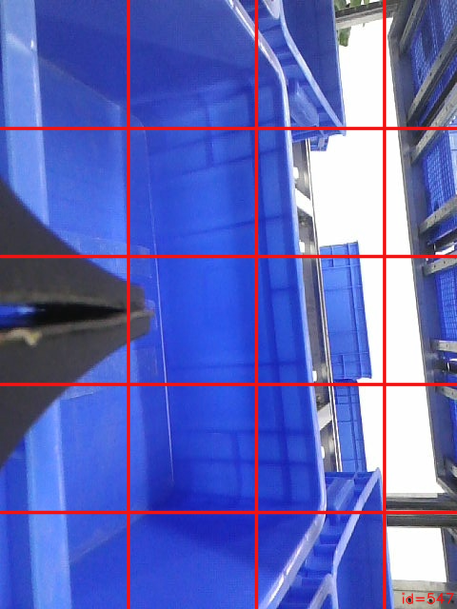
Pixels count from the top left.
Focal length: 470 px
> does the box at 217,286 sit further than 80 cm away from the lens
no
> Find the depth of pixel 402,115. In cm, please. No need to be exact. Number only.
200
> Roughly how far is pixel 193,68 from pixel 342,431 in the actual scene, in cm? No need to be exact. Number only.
159
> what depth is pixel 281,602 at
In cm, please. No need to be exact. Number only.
40
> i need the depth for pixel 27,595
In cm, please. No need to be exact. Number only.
15
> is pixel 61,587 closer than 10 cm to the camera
no
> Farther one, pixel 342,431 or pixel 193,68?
pixel 342,431
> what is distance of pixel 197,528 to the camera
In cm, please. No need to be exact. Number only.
41
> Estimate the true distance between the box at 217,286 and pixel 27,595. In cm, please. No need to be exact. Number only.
34
